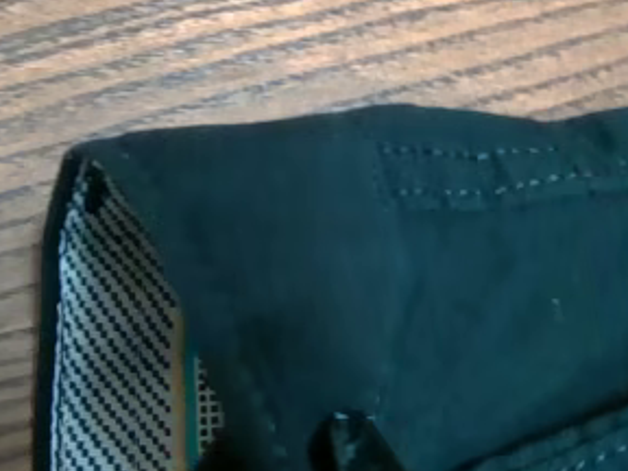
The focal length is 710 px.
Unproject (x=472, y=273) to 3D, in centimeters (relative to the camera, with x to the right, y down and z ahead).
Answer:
(2.9, 0.7, 13.1)

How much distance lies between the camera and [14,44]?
12.6 centimetres

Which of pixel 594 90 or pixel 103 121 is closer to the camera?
pixel 103 121

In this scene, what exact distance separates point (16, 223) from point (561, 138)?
0.104m

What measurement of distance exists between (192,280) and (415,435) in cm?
4.8

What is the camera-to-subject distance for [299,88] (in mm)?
137

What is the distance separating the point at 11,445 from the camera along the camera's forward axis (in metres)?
0.106

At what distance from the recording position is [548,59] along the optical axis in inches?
6.05

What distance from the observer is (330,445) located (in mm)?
81

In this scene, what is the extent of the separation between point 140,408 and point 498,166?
0.260ft

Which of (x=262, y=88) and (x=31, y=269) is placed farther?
(x=262, y=88)

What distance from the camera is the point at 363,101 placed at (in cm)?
13.9

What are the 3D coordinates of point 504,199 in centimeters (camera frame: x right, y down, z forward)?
(3.7, -0.7, 13.6)

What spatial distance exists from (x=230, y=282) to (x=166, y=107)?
0.038 m

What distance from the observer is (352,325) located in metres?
0.119

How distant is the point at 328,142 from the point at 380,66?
2.5cm

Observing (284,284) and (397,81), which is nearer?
(284,284)

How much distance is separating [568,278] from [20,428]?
3.91 inches

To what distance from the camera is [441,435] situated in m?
0.126

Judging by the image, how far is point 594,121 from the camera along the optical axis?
0.485ft

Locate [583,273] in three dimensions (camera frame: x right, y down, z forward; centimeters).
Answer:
(5.2, 0.7, 13.8)
